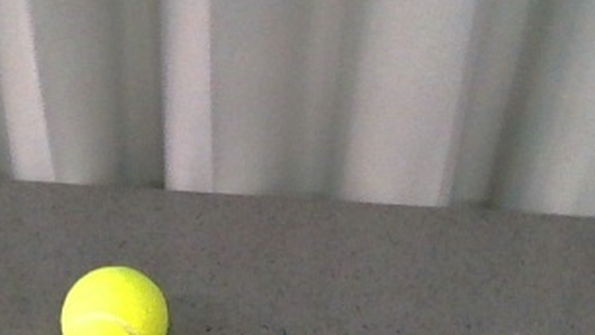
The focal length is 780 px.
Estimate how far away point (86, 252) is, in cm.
61.5
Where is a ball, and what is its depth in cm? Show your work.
Pixel: (113, 314)
Opposite edges: (61, 320), (168, 320)
Span in the image = 168 - 61 = 107 px
Physical span ~ 6.7 cm
Distance = focal length * physical span / span in the image = 780 * 6.7 / 107 = 48.8 cm
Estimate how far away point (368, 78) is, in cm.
63.7
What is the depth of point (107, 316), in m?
0.47
